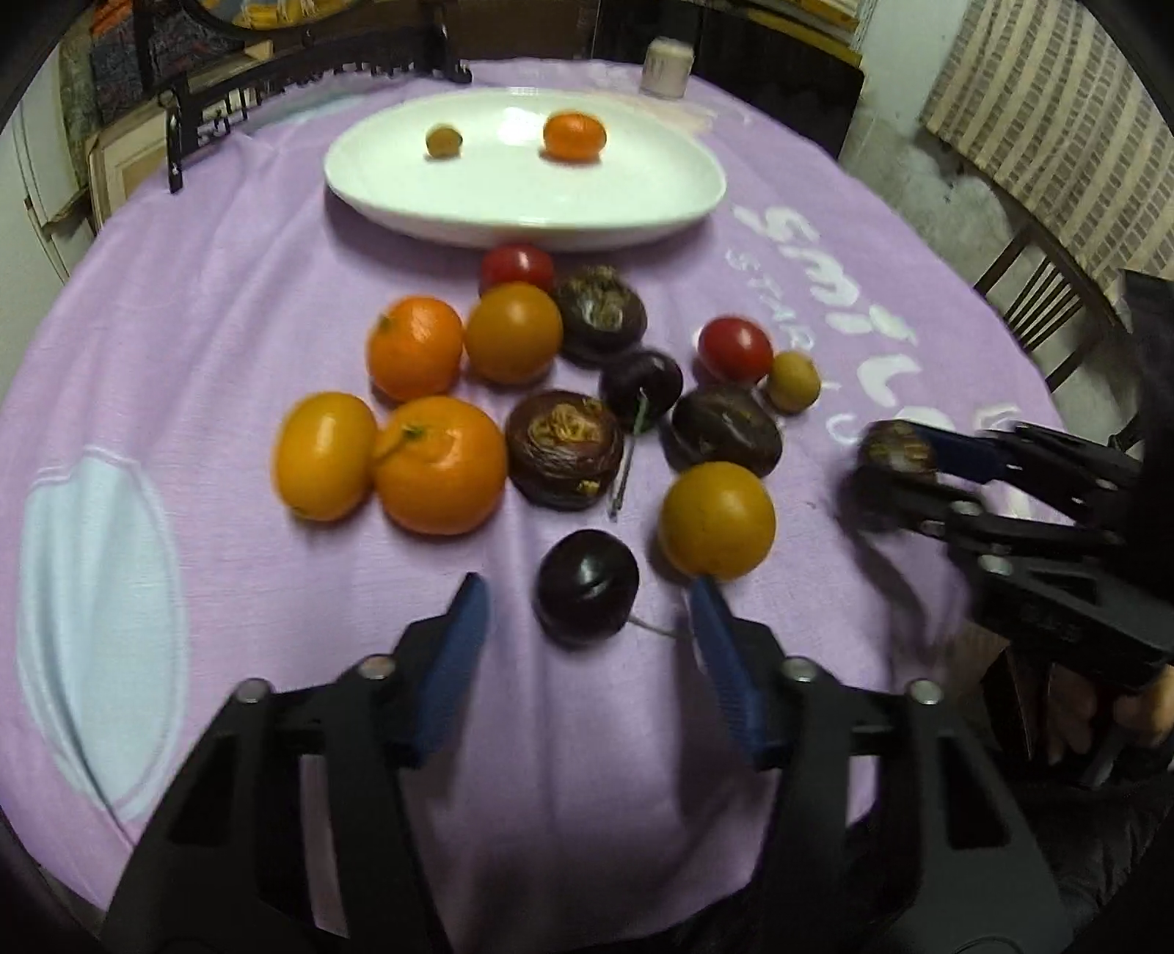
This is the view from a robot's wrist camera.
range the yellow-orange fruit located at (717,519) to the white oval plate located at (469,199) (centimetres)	22.5
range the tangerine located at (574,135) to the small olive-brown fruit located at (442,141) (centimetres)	9.0
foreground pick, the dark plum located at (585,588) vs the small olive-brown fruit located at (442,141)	dark plum
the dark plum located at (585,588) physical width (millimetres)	26
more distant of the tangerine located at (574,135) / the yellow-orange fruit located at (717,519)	tangerine
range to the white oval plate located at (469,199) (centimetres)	22.4
